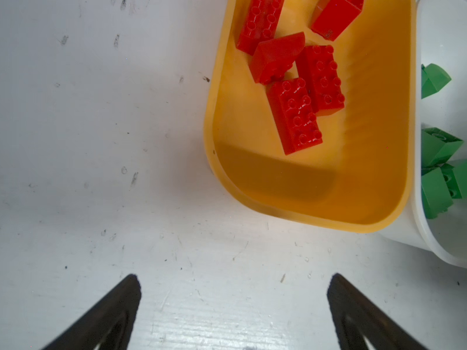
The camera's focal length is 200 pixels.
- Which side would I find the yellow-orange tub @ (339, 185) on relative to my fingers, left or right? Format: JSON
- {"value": "right"}
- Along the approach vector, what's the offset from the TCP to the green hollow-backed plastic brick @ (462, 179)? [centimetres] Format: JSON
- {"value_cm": 11.9}
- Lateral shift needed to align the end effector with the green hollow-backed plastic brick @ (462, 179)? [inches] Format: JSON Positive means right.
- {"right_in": 9.8}
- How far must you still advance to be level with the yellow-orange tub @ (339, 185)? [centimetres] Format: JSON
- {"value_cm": 11.2}
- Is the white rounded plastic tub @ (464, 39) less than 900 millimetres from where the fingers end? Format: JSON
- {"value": true}
